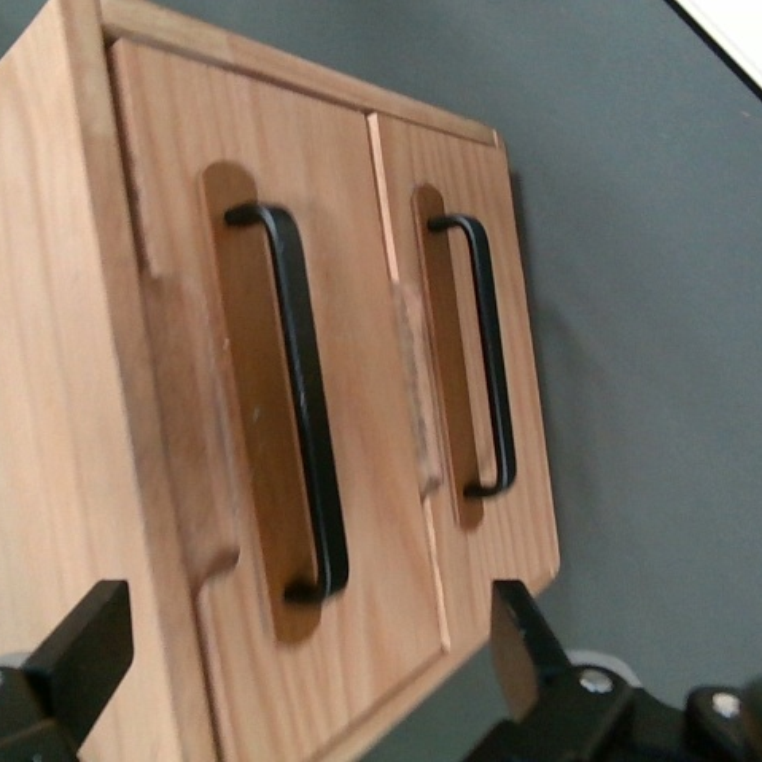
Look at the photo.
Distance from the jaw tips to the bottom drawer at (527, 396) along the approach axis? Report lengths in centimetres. 27 centimetres.
